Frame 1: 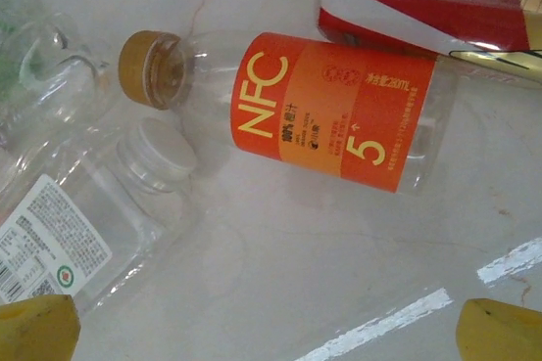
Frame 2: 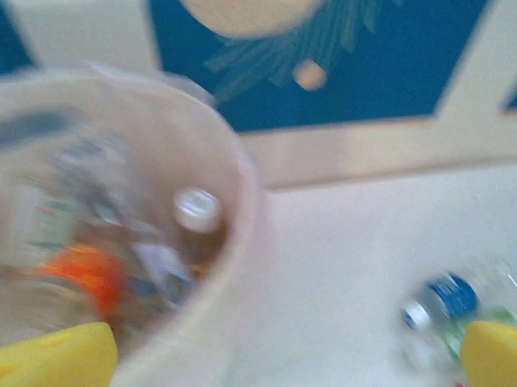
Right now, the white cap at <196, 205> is 19.9 cm from the gripper tips.
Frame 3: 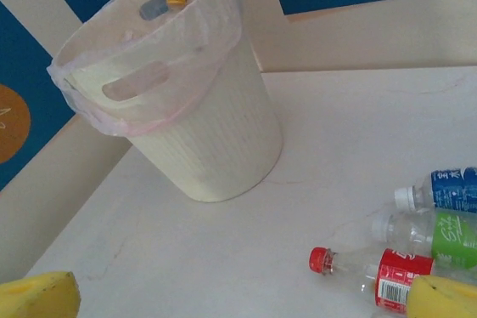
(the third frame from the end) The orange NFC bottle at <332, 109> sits 14.7 cm from the camera.
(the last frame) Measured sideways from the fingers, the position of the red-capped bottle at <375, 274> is 13.9 cm to the right.
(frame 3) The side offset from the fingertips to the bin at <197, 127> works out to 5.9 cm to the left.
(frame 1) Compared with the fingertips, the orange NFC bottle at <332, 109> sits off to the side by 2.5 cm to the right.
